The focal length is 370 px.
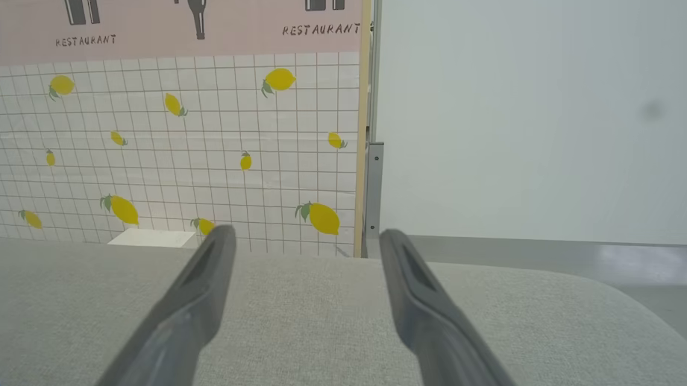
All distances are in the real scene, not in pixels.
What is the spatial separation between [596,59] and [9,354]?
4.131 ft

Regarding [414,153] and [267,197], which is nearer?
[267,197]

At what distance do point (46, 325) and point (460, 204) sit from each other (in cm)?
104.7

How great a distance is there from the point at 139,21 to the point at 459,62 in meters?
0.815

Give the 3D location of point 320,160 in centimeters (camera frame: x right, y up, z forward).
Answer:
(-5.9, 8.2, 95.1)

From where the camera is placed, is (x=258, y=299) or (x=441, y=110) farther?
(x=441, y=110)

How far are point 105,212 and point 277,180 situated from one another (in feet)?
1.829

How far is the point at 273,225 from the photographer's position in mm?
1019

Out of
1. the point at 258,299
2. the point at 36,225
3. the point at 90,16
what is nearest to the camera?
the point at 258,299

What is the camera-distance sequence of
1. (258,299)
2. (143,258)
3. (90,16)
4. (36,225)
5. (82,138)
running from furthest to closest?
(36,225)
(82,138)
(90,16)
(143,258)
(258,299)

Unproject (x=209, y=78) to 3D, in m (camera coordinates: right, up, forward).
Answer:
(-0.332, 0.285, 0.892)

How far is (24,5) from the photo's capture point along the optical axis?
2.754 feet

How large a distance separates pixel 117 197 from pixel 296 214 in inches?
21.28

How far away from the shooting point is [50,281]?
389mm

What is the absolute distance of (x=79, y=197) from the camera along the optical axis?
3.357 feet

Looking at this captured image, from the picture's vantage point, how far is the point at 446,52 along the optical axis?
1.006 meters

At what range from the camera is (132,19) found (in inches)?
33.36

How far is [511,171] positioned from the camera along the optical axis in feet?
3.630

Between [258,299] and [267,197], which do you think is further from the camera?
[267,197]

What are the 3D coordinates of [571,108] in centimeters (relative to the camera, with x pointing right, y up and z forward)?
(59.0, 21.9, 104.2)

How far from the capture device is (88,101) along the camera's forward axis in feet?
3.015

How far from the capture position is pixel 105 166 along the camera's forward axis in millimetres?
983

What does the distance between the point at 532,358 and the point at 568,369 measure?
2.7 cm
